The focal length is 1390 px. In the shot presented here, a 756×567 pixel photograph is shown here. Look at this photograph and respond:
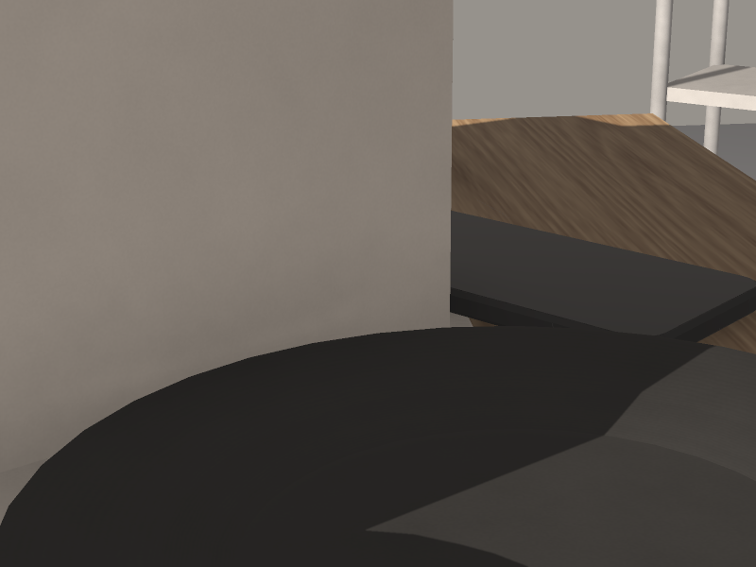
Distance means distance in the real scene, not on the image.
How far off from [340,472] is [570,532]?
0.058 meters

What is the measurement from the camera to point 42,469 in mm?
307

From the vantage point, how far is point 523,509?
1.012 ft

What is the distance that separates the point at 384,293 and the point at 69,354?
0.327ft

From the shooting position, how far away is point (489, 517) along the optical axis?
0.305 metres

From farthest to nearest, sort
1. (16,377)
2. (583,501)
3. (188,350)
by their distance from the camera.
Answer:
(188,350), (16,377), (583,501)

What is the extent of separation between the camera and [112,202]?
33.8cm

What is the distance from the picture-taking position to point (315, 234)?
380 millimetres

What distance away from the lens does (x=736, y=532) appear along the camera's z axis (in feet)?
0.978

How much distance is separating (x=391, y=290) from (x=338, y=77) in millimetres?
67

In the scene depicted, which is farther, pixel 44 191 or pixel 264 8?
pixel 264 8

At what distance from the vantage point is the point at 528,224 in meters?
0.542

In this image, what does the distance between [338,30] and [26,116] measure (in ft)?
0.298

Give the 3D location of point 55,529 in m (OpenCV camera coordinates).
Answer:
(-0.066, 0.050, 0.283)

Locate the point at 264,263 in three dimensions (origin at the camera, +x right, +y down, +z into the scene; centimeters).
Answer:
(-3.0, -0.5, 37.2)

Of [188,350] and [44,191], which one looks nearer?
[44,191]

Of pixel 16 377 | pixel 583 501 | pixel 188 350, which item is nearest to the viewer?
pixel 583 501

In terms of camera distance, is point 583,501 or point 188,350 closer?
point 583,501

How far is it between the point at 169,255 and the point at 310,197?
0.045 metres

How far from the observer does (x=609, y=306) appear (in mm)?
423

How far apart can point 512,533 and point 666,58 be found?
142.3 cm

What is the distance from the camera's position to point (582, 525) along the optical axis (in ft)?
0.989

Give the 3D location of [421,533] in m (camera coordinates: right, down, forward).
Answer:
(0.009, 0.054, 0.299)
